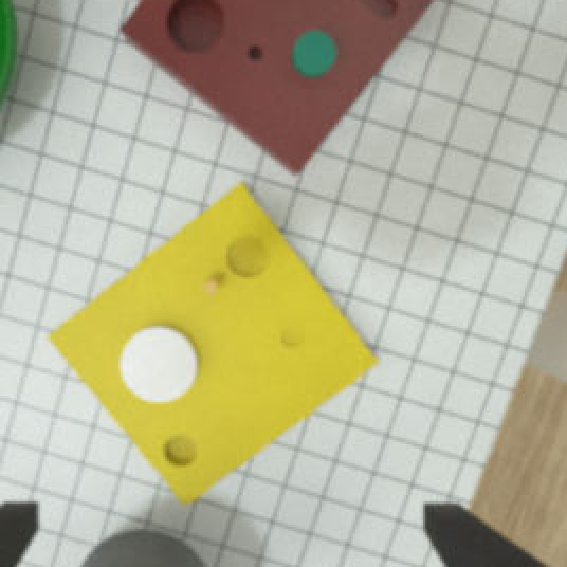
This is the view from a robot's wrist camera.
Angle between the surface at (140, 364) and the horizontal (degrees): 0
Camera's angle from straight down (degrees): 6
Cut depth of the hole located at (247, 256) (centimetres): 0.5
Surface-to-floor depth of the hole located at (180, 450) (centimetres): 0.7
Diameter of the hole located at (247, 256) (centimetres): 2.0
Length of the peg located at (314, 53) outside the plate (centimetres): 0.6
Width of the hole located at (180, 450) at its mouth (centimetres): 1.7
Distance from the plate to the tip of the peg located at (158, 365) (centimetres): 0.7
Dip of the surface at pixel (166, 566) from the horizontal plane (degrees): 90
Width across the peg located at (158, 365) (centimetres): 3.6
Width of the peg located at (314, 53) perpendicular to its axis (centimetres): 1.8
